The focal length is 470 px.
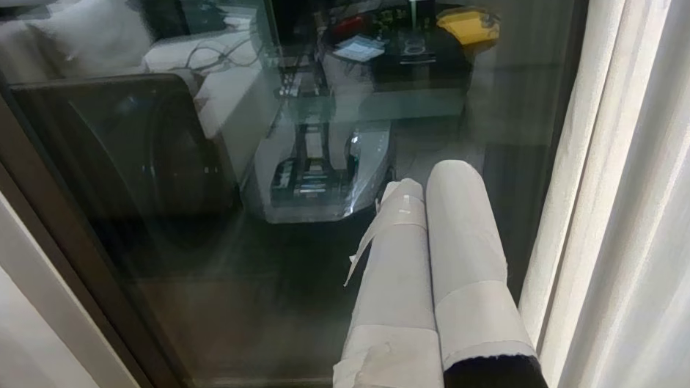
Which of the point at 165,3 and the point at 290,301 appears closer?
the point at 165,3

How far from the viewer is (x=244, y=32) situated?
69.5 cm

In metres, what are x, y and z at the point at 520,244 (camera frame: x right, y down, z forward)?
(0.336, 0.096, 0.872)

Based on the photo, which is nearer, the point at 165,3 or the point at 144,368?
the point at 165,3

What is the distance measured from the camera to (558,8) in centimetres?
62.0

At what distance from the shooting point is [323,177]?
32.95 inches

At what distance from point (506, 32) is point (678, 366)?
0.720 metres

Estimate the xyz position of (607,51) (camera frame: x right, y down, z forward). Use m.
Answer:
(0.258, -0.140, 0.450)

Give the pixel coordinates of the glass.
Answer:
[208,213]

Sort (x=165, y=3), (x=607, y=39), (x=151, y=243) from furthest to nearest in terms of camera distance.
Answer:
(x=151, y=243)
(x=165, y=3)
(x=607, y=39)

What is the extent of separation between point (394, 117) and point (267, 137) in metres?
0.211

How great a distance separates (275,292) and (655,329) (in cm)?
73.8

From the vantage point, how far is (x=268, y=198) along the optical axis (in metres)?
0.873

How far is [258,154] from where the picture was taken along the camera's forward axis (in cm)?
81.7

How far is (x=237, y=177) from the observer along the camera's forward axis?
2.791 feet

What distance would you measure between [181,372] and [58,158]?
0.650 m

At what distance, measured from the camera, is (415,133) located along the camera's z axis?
0.768m

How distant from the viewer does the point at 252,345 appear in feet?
3.755
